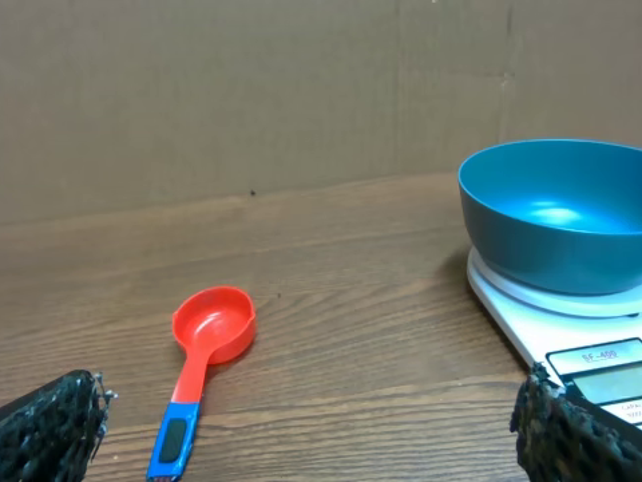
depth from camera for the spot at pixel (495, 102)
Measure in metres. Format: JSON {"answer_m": 0.590}
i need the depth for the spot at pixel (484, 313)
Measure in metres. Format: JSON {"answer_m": 0.356}
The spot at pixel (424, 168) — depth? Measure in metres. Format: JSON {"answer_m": 0.624}
